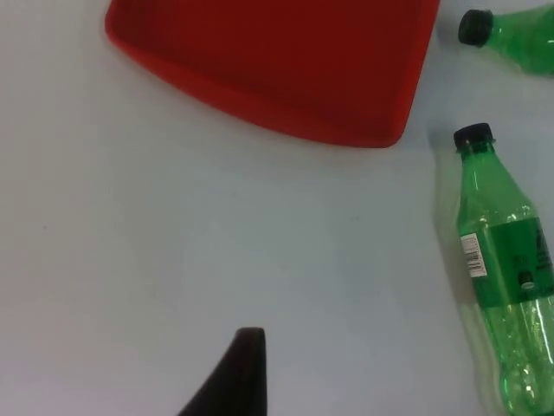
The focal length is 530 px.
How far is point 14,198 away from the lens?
0.385 meters

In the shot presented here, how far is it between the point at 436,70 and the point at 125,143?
281 mm

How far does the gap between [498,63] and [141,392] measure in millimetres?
420

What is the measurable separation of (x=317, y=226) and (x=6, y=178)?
234mm

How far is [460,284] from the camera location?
1.466 ft

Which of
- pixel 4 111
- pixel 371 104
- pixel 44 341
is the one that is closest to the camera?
pixel 44 341

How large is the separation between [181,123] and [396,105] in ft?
0.604

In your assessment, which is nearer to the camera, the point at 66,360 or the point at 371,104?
the point at 66,360

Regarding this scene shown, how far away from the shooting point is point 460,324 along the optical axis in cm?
44.0

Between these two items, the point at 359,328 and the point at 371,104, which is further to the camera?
the point at 371,104

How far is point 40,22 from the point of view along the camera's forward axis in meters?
0.415

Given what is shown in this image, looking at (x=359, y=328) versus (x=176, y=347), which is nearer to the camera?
(x=176, y=347)

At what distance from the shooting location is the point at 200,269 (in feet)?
1.324

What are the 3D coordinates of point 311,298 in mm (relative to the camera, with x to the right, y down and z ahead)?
(24, 63, 418)

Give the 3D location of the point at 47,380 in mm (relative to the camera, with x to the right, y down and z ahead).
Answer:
(-160, 112, 367)

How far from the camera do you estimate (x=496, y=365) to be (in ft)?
1.442

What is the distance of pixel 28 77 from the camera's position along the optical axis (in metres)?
0.405

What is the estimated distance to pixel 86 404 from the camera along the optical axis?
369mm

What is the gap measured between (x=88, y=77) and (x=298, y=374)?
0.916ft

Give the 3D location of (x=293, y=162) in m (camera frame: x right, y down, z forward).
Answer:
(0.010, -0.046, 0.436)

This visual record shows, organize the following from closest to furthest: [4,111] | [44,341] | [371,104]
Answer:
[44,341], [4,111], [371,104]

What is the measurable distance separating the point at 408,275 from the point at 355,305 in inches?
2.08

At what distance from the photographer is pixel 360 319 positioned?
0.423 metres
